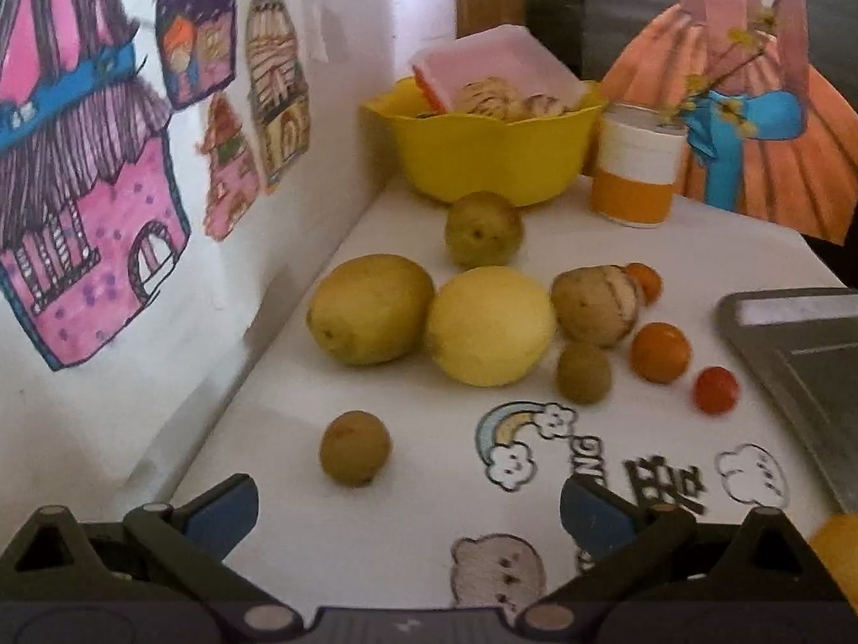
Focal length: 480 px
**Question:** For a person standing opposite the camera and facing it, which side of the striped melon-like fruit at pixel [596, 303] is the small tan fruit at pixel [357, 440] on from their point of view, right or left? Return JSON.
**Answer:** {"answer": "right"}

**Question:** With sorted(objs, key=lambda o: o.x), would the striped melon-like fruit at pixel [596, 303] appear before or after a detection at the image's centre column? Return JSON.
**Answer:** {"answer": "after"}

